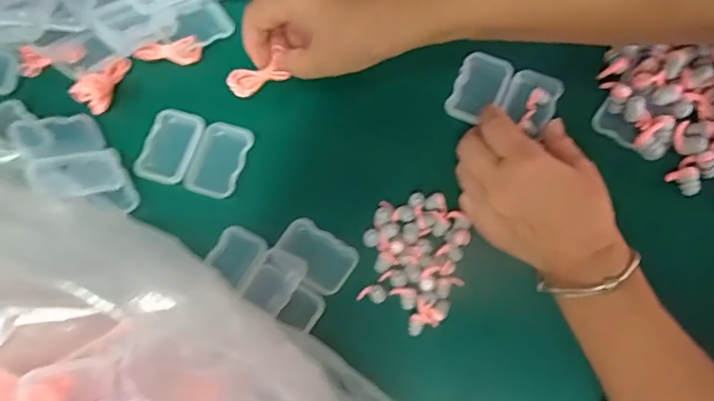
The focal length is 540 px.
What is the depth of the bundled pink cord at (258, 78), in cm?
38.7
